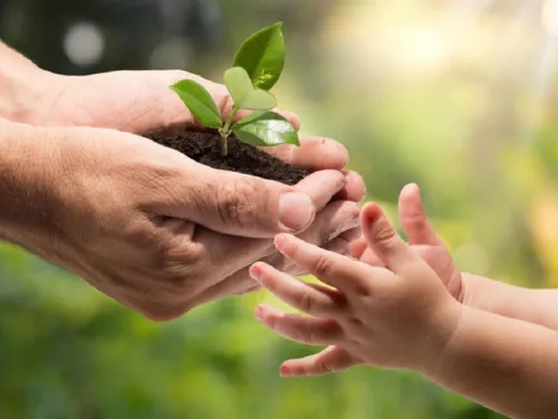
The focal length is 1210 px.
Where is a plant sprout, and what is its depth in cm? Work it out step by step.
Pixel: (247, 94)
Opposite edges: (222, 152), (279, 22)
Size in pixels = √((279 - 222)² + (152 - 22)²) = 142 px
Real size ≈ 6.9 cm
Distance = focal length × real size / size in pixels = 1210 × 6.9 / 142 = 58.8 cm
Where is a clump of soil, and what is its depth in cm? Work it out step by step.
Pixel: (234, 156)
Opposite edges: (147, 135), (305, 177)
Size in pixels = √((305 - 147)² + (177 - 135)²) = 163 px
Real size ≈ 8.1 cm
Distance = focal length × real size / size in pixels = 1210 × 8.1 / 163 = 60.1 cm
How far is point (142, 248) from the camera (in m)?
0.554
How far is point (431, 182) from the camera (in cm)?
87.2
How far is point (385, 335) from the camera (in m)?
0.561
